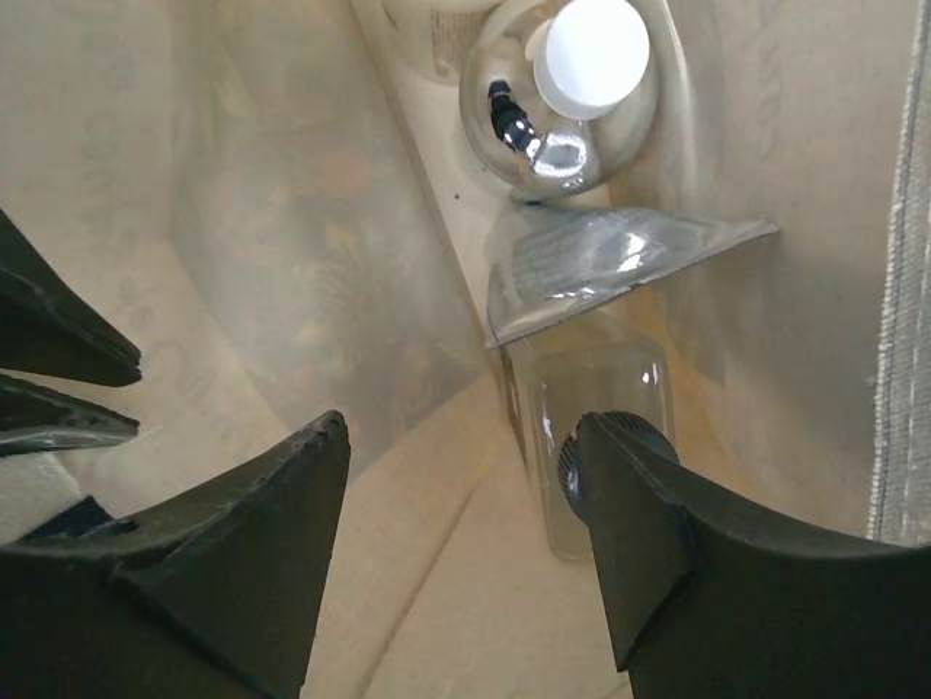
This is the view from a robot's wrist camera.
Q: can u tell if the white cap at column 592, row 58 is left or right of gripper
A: right
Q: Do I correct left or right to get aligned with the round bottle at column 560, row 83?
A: right
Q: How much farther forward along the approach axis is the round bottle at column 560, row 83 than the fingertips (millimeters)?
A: 75 millimetres
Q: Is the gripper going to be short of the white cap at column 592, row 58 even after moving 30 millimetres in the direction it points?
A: yes
